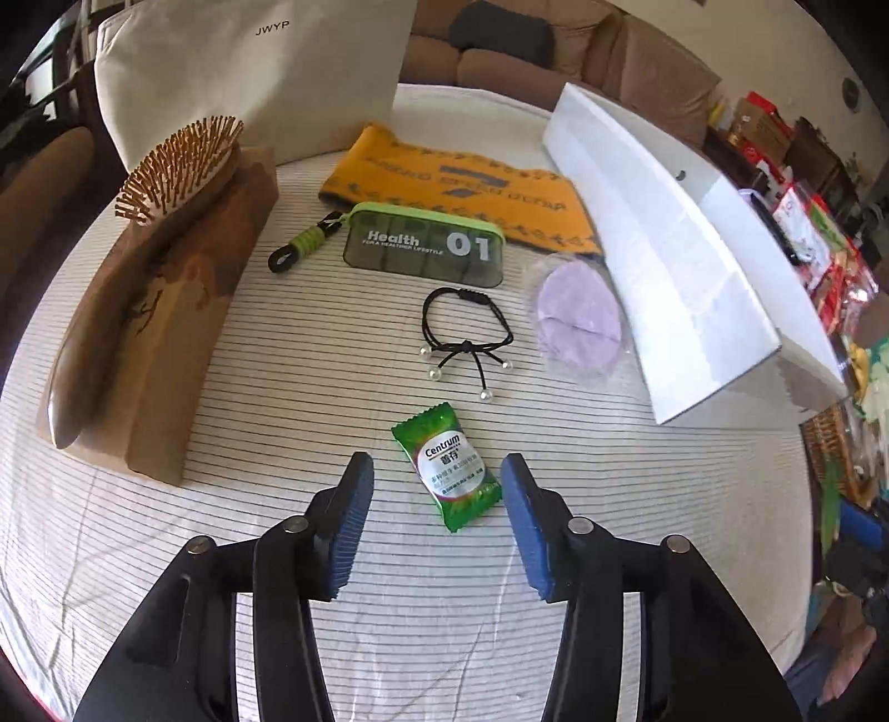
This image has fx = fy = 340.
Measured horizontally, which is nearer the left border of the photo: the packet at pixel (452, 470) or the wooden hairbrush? The wooden hairbrush.
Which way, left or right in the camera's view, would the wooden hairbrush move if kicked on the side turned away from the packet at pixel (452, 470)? Right.
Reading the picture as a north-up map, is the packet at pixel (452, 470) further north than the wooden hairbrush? No.
